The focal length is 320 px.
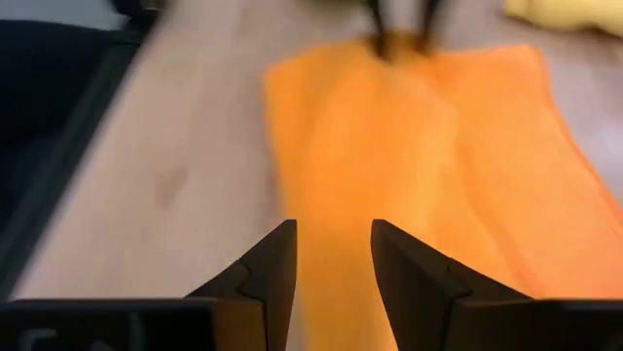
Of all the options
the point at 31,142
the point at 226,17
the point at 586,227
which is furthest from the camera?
the point at 31,142

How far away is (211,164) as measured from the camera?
185mm

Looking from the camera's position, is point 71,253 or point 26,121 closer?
point 71,253

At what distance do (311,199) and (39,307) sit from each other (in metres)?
0.141

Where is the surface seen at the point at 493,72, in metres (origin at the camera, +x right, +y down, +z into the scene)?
(0.132, -0.075, 0.226)

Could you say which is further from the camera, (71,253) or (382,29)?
(382,29)

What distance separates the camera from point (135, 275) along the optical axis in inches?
6.19

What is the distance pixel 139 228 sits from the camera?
0.549 feet

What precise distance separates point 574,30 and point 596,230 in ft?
0.530

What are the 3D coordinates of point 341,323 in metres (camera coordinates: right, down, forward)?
(0.014, 0.068, 0.147)

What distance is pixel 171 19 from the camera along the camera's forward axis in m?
0.236

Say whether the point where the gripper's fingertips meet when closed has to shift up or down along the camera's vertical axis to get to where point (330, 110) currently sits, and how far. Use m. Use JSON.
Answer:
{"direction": "up", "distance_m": 0.059}

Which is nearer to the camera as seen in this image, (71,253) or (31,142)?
(71,253)

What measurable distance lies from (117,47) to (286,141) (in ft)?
0.475

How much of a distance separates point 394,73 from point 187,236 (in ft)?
0.538

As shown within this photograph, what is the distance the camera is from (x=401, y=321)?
0.268 feet

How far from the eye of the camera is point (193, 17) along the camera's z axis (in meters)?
0.238

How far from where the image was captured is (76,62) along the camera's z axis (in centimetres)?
48.7

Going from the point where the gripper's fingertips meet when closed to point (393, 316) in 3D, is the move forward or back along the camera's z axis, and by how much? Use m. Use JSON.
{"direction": "back", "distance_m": 0.022}

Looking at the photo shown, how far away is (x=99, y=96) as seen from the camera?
0.203 metres

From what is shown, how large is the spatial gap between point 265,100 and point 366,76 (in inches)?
2.69

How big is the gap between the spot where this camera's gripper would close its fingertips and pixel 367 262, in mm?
57

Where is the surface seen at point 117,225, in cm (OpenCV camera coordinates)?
(-10.3, 2.6, 16.7)

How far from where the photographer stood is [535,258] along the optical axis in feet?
0.567

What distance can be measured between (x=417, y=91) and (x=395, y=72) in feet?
0.064

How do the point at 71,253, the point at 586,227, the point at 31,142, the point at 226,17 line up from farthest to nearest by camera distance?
the point at 31,142 → the point at 226,17 → the point at 586,227 → the point at 71,253

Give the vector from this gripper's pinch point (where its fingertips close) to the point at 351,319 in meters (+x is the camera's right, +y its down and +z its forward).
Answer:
(0.009, 0.047, 0.038)
